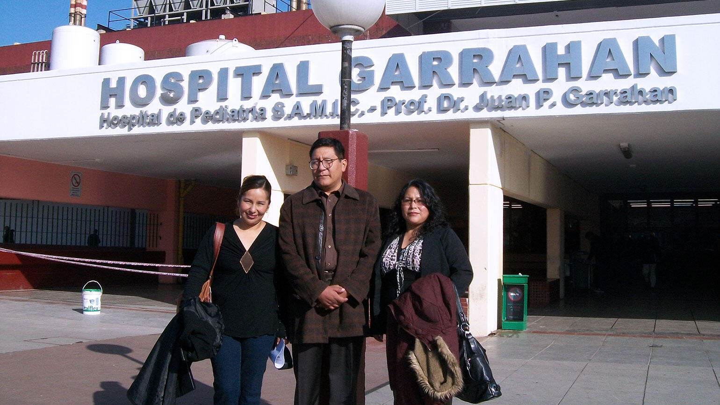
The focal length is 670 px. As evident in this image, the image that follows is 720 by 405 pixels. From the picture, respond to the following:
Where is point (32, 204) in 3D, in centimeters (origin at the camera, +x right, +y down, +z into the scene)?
(-842, 4, 1725)

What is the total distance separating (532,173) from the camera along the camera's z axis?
13016 mm

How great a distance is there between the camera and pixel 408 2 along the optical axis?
1541 centimetres

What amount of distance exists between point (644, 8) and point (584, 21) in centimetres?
137

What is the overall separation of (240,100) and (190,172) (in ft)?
23.2

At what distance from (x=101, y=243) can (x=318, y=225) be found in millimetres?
17102

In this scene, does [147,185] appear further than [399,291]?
Yes

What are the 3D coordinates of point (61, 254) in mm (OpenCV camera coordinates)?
(-7593, 1328, 17109)

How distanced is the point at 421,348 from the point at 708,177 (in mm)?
16618

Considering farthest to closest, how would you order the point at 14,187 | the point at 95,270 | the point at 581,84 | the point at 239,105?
1. the point at 95,270
2. the point at 14,187
3. the point at 239,105
4. the point at 581,84

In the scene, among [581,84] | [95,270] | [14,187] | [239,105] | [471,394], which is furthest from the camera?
[95,270]

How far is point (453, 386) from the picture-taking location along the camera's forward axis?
3.61 metres

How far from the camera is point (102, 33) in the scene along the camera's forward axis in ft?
73.9

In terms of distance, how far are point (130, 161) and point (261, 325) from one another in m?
12.7

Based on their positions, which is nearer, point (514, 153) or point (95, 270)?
point (514, 153)

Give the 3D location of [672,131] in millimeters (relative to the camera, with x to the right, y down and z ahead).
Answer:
(4963, -1134, 10680)

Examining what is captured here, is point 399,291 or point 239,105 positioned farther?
point 239,105

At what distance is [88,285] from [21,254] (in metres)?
2.67

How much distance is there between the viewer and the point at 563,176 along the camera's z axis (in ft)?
55.0

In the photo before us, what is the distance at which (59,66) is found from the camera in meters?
13.9

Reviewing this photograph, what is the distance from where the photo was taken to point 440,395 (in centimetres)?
360

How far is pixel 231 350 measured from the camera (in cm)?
401

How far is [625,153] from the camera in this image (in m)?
13.1
